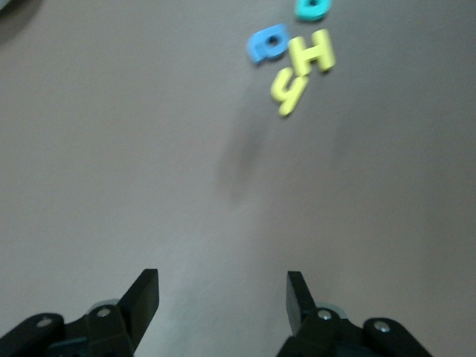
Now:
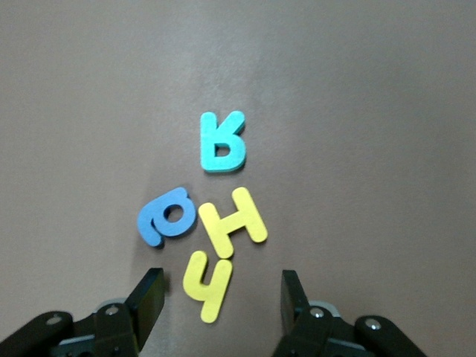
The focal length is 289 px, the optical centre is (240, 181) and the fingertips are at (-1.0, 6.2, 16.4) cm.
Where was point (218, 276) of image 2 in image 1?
[295, 86]
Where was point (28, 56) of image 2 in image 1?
out of view
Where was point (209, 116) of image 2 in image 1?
out of view
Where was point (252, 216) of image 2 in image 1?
[325, 50]
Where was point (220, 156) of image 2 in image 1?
[312, 4]
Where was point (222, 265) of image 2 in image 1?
[298, 79]
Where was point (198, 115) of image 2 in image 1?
out of view
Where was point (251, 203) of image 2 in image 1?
[326, 41]
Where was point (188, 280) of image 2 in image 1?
[274, 87]
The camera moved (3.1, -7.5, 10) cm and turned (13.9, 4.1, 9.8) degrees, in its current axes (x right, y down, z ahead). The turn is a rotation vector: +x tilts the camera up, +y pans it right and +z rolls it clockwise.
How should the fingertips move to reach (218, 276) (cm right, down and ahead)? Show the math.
Same point in image 1: (295, 86)
Lens distortion: small
Corrected for the turn = (295, 86) rotated by (-13.9, -4.1, -9.8) degrees = (261, 154)
Disparity in y = 154 - 276 = -122 px
Pixels from centre = 154 - 181 = -27 px
Depth = (focal length * move down - pixels from centre * move ahead) / disparity = (289 * (-7.5) - (-27) * 10) / (-122) = (-2167.5 - (-270)) / (-122) = -1897.5 / (-122) = 15.6 cm
Right of the camera = (x - centre x) * depth / focal length = (218 - 240) * 15.6 / 289 = -1.2 cm
Down from the camera = (y - centre y) * depth / focal length = (276 - 181) * 15.6 / 289 = 5.1 cm
From the fingertips = (right, down, depth) - fingertips = (-1.2, 5.1, 15.6) - (-1.0, 6.2, 16.4) = (-0.2, -1.1, -0.8) cm
Between the fingers? maybe
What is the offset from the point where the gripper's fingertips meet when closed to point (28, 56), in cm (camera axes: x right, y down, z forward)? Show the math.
Same point in image 1: out of view, so can't triangulate
Estimated depth: about 18.4 cm
Right of the camera = (x - centre x) * depth / focal length = (28 - 240) * 18.4 / 289 = -13.5 cm
Down from the camera = (y - centre y) * depth / focal length = (56 - 181) * 18.4 / 289 = -8.0 cm
From the fingertips = (right, down, depth) - fingertips = (-13.5, -8.0, 18.4) - (-1.0, 6.2, 16.4) = (-12.5, -14.2, 2.0) cm
Between the fingers? no
